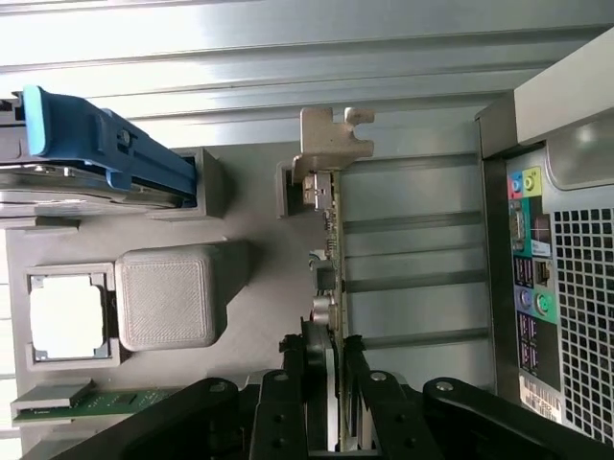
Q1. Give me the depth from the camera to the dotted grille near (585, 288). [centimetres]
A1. 17.8 cm

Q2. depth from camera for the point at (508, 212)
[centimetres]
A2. 23.5 cm

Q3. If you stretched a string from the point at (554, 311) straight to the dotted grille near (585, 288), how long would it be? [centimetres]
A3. 2.8 cm

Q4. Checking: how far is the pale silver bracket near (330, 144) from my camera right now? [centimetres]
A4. 12.9 cm

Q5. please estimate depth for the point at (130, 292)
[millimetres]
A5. 106 mm

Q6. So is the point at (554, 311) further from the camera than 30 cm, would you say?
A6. No

